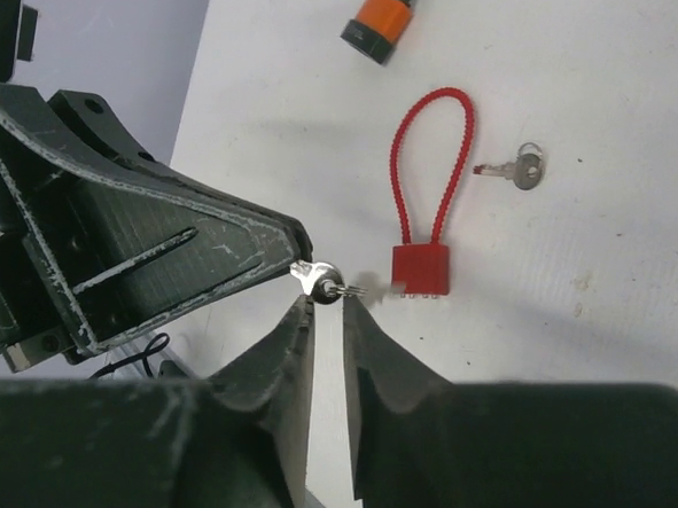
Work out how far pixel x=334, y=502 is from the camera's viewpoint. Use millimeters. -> 312 mm.
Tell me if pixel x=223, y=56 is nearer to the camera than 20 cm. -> No.
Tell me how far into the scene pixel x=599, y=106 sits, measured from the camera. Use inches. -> 8.8 in.
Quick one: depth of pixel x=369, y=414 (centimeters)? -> 6.3 cm.
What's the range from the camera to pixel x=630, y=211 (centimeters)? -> 20.8 cm.
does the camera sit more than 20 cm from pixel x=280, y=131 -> Yes.
